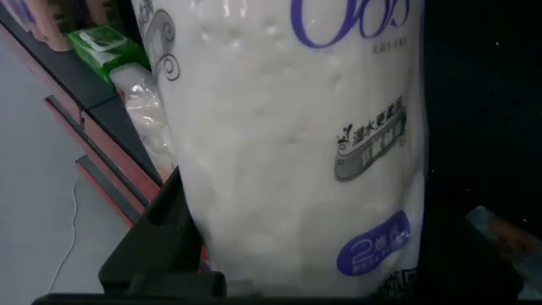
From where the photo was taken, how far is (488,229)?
1.032 ft

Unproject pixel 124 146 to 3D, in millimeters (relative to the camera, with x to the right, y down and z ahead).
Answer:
(-270, -8, 519)

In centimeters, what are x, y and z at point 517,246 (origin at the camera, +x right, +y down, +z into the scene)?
(27.6, 10.5, 30.2)

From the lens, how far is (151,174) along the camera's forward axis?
47.1 cm

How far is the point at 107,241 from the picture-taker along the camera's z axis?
1265 mm

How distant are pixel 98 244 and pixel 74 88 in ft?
3.044

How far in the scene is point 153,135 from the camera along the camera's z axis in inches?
12.69

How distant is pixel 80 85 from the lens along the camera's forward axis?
0.622 metres

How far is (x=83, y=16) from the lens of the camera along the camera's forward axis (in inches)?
27.13

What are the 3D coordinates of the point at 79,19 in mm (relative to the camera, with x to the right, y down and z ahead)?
(-470, -330, 686)

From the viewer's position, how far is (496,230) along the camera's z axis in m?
0.315

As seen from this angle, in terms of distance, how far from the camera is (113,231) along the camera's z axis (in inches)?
50.88

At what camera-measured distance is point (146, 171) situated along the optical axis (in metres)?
0.477
